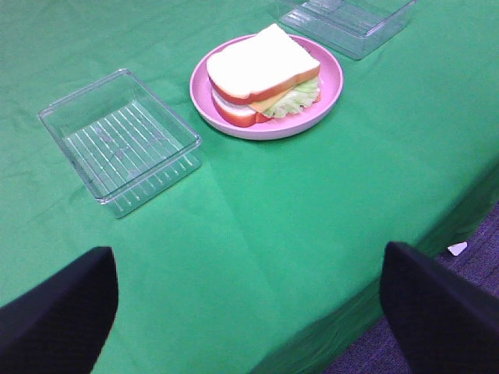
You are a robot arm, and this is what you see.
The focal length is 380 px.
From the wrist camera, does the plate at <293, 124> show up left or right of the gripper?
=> right
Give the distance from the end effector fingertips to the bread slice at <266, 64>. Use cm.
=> ~42.3 cm
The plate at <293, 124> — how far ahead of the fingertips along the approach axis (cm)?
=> ~36.7 cm
